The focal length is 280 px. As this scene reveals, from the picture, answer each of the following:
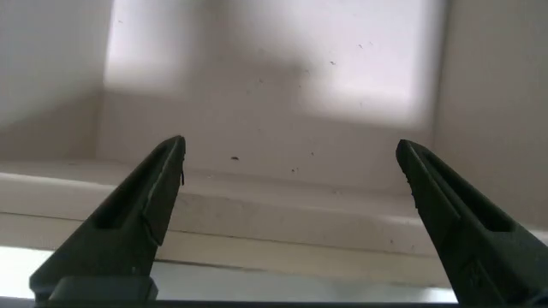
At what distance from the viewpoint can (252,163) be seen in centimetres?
29.5

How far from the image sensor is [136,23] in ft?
0.89

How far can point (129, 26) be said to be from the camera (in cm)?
26.8

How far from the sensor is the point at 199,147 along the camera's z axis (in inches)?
11.48

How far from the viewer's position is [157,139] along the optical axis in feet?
0.92
